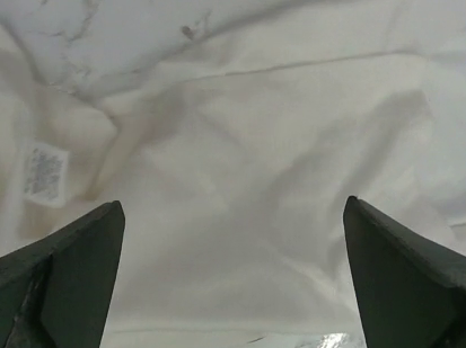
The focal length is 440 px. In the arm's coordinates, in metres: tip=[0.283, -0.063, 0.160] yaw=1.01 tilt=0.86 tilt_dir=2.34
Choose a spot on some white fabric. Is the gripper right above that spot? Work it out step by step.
White fabric: at (422, 90)
Spot straight below the gripper: (177, 174)
Offset right in the picture: about 0.186 m
Offset up in the picture: about 0.058 m
Picture right, in the arm's axes = (cos(yaw), sin(yaw)) = (cos(1.01), sin(1.01)) = (0.532, 0.847)
Picture up, in the arm's axes = (-sin(yaw), cos(yaw)) = (-0.847, 0.532)
Move = offset right * picture right + offset up * picture up = 0.186 * (0.532, 0.847) + 0.058 * (-0.847, 0.532) = (0.050, 0.188) m
Goal = tip + move = (0.283, -0.063) + (0.050, 0.188) = (0.333, 0.125) m
Length of the move = sqrt(0.050^2 + 0.188^2) = 0.195 m
Lined up (within 0.02 m)? 0.195 >= 0.02, so no
